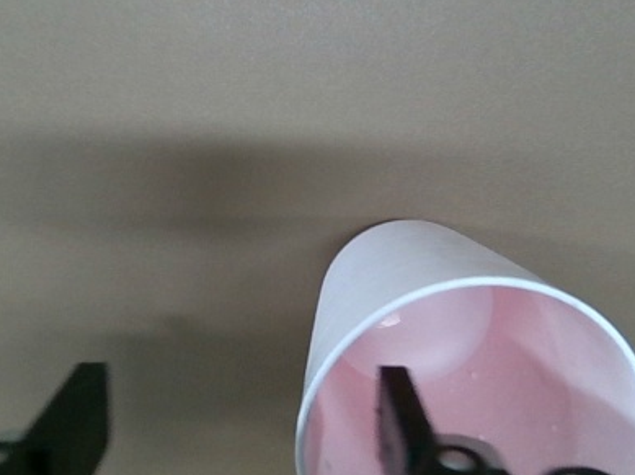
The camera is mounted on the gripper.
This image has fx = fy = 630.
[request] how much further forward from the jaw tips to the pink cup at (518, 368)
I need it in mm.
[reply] 27
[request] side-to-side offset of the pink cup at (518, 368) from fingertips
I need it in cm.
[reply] right: 8.2
